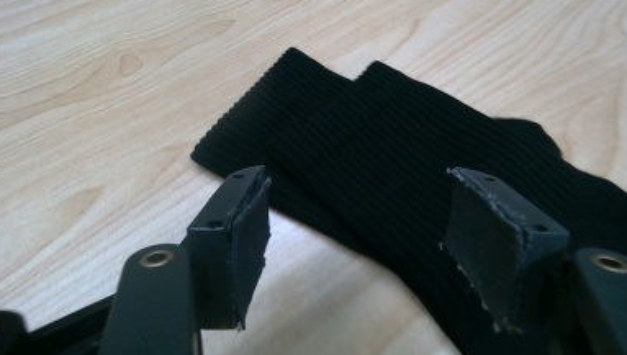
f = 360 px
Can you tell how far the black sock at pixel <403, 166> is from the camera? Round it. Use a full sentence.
From the lens, the black sock at pixel <403, 166> is about 15cm away.
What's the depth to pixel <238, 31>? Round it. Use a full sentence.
The distance from the camera to pixel <238, 31> is 19cm.
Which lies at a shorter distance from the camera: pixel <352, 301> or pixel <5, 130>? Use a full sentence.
Comparing pixel <352, 301> and pixel <5, 130>, the smaller distance from the camera belongs to pixel <352, 301>.
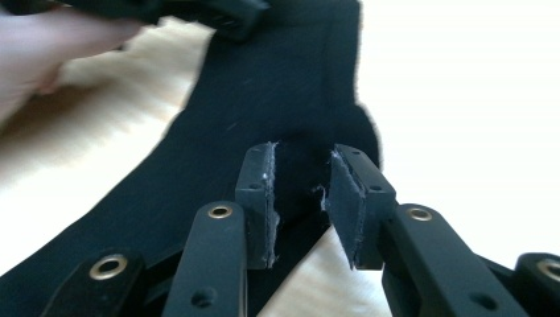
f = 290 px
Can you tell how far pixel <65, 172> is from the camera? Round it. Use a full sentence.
From the lens, pixel <65, 172> is about 15cm away.
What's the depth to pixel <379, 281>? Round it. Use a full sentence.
The distance from the camera to pixel <379, 281> is 11cm.
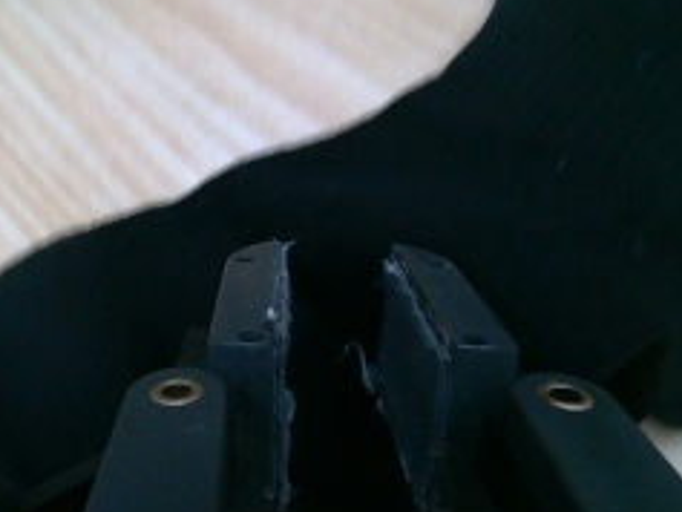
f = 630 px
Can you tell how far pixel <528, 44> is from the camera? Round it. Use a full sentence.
From the lens, pixel <528, 44> is about 16cm away.
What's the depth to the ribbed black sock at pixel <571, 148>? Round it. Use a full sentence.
The distance from the camera to the ribbed black sock at pixel <571, 148> is 14cm.
